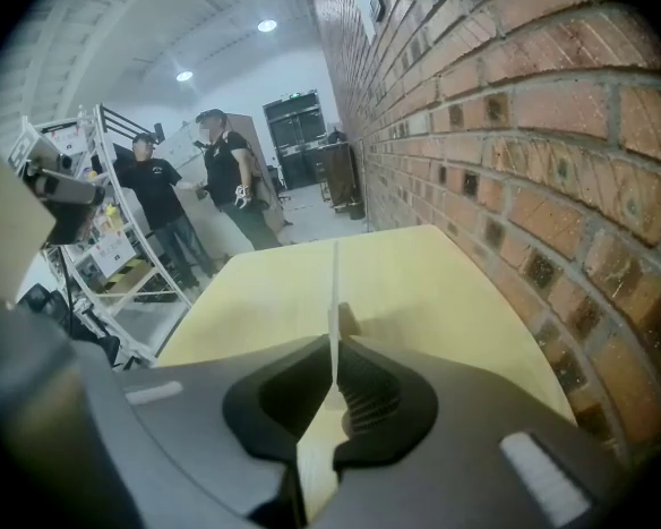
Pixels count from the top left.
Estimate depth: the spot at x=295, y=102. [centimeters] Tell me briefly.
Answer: The camera is separated from the spot at x=295, y=102 by 362.7 centimeters.
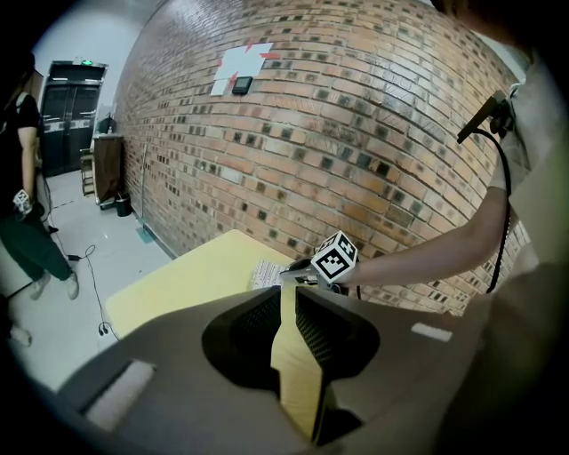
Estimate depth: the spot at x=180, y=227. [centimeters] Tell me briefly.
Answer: The camera is separated from the spot at x=180, y=227 by 87.4 centimeters.
